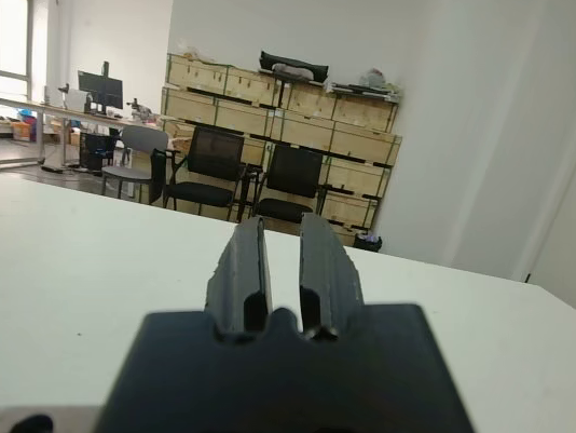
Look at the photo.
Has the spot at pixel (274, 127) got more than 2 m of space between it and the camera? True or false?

True

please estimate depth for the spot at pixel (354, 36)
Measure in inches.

124.3

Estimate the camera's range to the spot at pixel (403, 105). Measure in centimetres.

310.2

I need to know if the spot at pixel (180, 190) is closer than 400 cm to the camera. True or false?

True

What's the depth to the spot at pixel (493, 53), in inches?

104.1

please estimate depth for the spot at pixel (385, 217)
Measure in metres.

3.094

